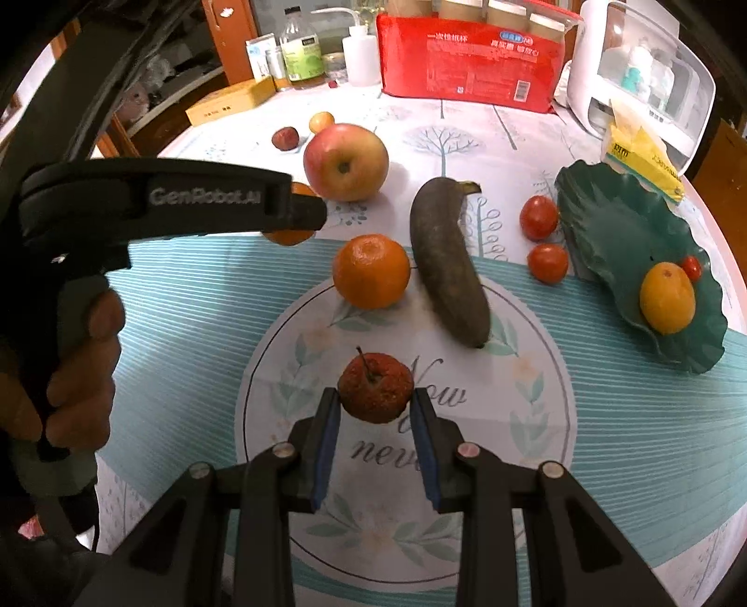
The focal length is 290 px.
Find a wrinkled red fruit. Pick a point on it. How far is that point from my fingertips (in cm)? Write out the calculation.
Where the fingertips would meet: pixel (376, 399), depth ≈ 12.9 cm
Wrinkled red fruit: pixel (376, 392), depth ≈ 10.7 cm
Forward = object depth − fingertip depth = 10.7 − 12.9 = -2.2 cm
Right of the fingertips ≈ -0.1 cm
Down from the fingertips ≈ -0.9 cm
Distance = √(forward² + right² + down²) = √((-2.2)² + (-0.1)² + (-0.9)²) = 2.4 cm
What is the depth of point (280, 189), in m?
0.074
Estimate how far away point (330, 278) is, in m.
0.193
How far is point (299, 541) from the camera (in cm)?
11.8
